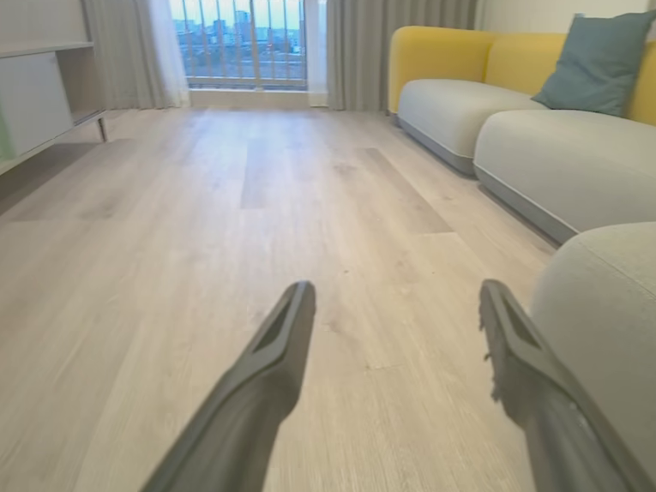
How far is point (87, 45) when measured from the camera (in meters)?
2.193

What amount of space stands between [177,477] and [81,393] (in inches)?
34.84

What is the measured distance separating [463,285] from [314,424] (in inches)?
22.07

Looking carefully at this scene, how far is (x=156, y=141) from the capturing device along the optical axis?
2466 mm

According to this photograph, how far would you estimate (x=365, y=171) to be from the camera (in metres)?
2.016

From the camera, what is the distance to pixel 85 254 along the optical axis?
1297 millimetres

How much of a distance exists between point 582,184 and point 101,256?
1.372 m

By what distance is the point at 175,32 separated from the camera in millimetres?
3275

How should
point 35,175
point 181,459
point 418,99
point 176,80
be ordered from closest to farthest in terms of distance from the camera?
1. point 181,459
2. point 35,175
3. point 418,99
4. point 176,80

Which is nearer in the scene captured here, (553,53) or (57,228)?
(57,228)

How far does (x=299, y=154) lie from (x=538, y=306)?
1787 mm

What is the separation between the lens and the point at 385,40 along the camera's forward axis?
3359mm

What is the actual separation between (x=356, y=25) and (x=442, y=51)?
0.935 m

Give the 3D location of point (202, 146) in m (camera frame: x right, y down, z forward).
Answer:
(-0.653, -0.531, 2.385)

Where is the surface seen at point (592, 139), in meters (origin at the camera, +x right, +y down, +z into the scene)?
(0.791, -0.326, 1.148)

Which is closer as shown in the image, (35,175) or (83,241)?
(83,241)

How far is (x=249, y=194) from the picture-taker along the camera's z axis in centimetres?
172.9

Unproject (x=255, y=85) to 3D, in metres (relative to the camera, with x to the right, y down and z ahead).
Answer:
(-0.581, -1.320, 3.599)

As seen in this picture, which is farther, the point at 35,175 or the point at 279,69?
the point at 279,69

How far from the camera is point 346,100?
352.6 cm

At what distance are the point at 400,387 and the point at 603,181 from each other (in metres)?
0.783

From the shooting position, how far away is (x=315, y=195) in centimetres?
171.3

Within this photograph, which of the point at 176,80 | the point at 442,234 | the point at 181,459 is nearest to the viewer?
the point at 181,459
